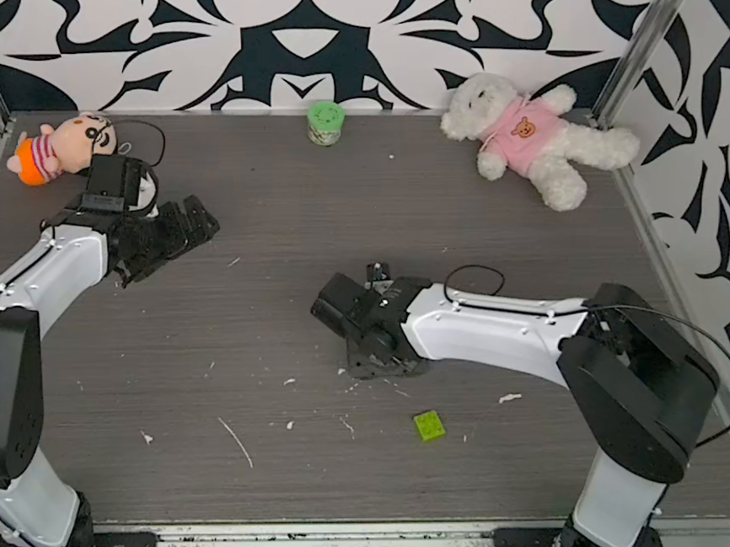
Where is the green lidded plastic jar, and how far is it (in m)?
(325, 117), 1.155 m
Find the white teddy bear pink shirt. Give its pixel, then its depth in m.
(528, 136), 1.087 m
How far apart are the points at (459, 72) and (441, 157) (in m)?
0.17
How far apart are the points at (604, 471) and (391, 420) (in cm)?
34.5
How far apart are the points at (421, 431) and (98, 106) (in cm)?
83.6
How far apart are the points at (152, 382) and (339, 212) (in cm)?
41.4
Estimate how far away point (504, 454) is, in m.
0.84
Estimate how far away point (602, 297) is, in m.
0.52
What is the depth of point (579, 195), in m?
1.01
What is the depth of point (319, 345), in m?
0.93
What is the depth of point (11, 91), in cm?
121.2
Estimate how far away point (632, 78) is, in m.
1.17
